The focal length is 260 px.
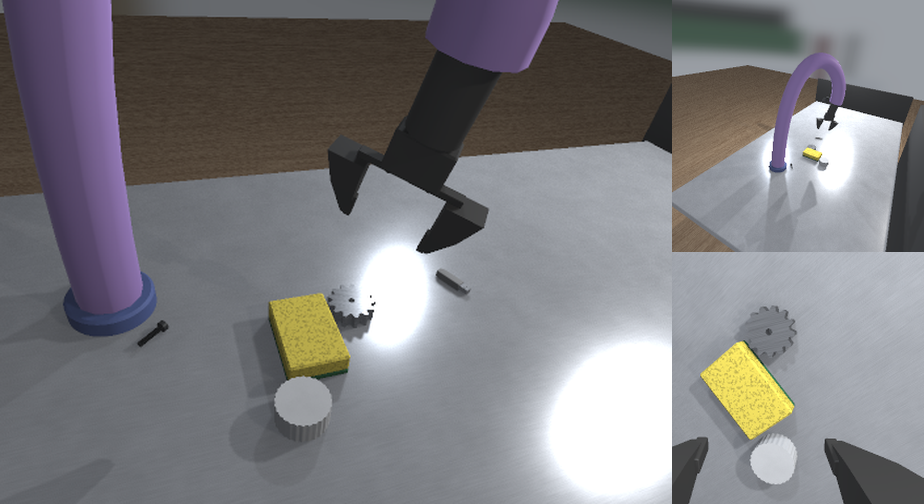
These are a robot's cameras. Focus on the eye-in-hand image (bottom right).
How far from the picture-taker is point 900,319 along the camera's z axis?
267 millimetres

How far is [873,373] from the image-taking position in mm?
283

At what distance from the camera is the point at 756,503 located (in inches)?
13.40

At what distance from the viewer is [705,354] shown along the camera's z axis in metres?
0.299

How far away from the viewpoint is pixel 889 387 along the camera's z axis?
11.21 inches

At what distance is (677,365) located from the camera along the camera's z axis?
0.307 metres
